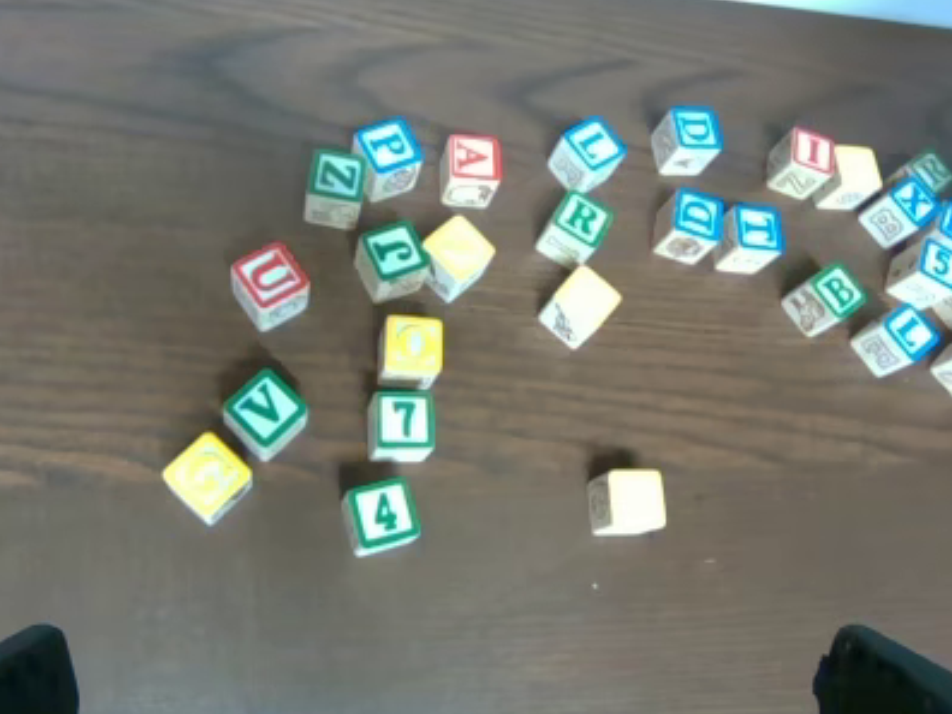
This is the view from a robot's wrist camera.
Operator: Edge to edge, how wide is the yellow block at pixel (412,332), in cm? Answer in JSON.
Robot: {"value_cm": 3.1}
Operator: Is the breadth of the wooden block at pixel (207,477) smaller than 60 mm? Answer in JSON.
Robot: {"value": true}
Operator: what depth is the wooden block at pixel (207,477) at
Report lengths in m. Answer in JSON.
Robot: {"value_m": 0.364}
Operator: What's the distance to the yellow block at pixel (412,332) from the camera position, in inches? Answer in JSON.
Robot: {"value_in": 16.0}
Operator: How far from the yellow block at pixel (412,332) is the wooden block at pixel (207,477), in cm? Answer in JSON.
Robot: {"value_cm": 12.5}
